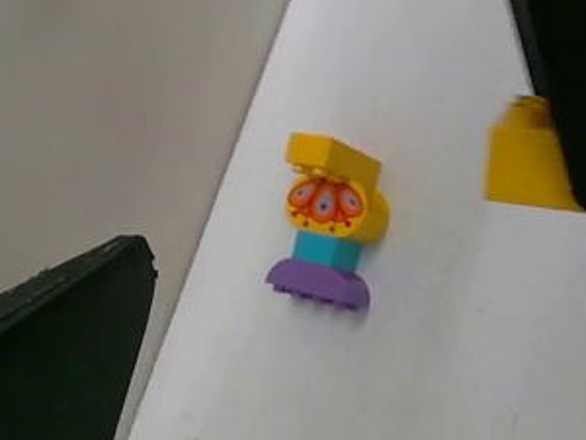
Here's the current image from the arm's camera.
<question>Which of the two, the little tower @ (325, 221) or pixel (174, 437), is further from the camera? Answer in a sentence.</question>
<answer>Between pixel (174, 437) and the little tower @ (325, 221), the one that lies farther from the camera is pixel (174, 437).</answer>
<question>For this image, determine the depth of pixel (252, 92). Tell me briefly.</question>
<answer>Looking through the camera, pixel (252, 92) is about 594 millimeters away.</answer>
<question>Next: pixel (55, 149) or the yellow brick @ (530, 159), which is closer to the camera? Answer in a sentence.</question>
<answer>Measured from the camera, the closer of pixel (55, 149) and the yellow brick @ (530, 159) is the yellow brick @ (530, 159).</answer>
<question>depth of pixel (284, 79)
Tell me briefly.</question>
<answer>Along the camera's viewing axis, pixel (284, 79) is 579 millimeters out.</answer>
<question>Work out how far pixel (114, 186) is from the camera's viewpoint. Tell me briefly.</question>
<answer>From the lens, pixel (114, 186) is about 526 millimeters away.</answer>
